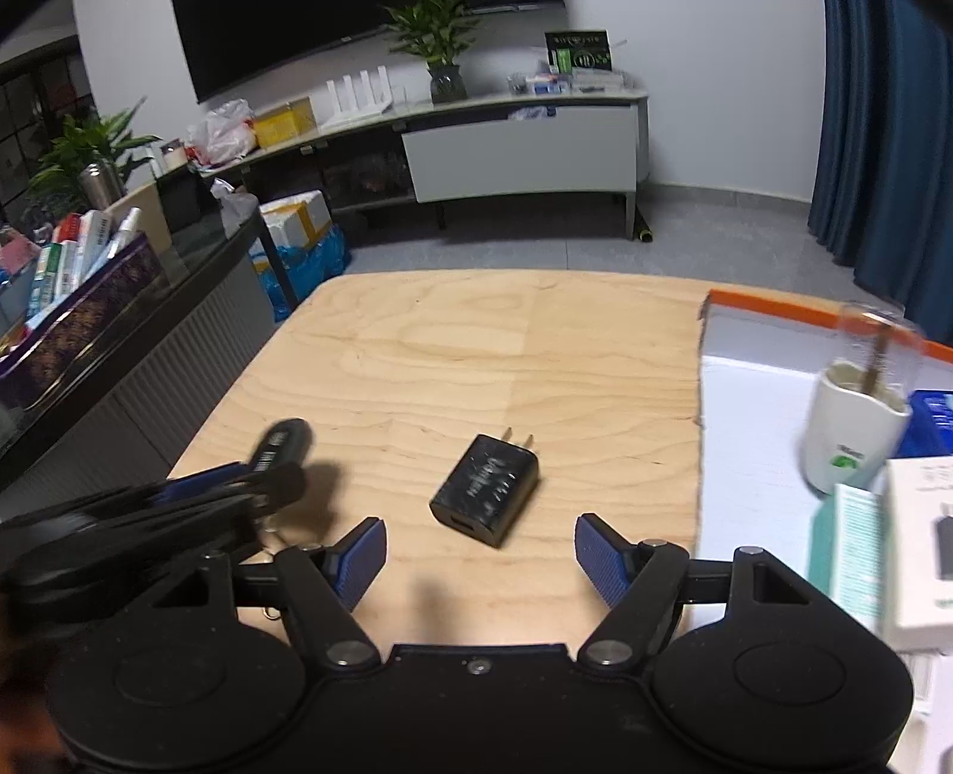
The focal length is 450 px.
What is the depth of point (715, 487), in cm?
19.5
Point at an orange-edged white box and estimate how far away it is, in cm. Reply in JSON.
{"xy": [751, 417], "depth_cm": 21.9}
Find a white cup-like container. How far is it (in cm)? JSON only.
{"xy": [852, 435], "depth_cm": 14.8}
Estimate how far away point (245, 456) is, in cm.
26.0
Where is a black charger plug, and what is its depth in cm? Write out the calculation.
Pixel: (486, 489)
Edges: (461, 532), (513, 444)
Span in pixels = sqrt((513 - 461)^2 + (532 - 444)^2) = 102 px
Physical span ≈ 4.7 cm
Depth = focal length * physical span / span in pixels = 450 * 4.7 / 102 = 20.7 cm
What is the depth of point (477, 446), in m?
0.211
